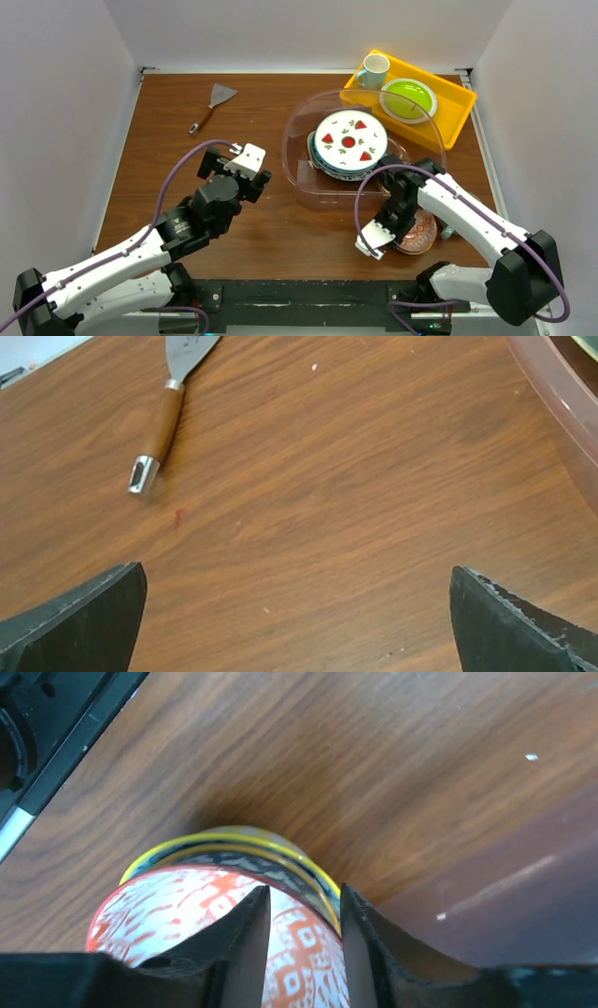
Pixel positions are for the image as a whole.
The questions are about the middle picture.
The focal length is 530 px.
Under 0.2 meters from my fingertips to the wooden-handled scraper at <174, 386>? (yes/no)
No
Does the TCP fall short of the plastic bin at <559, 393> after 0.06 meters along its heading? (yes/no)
Yes
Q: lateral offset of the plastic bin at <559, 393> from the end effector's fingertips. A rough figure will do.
0.10 meters to the right
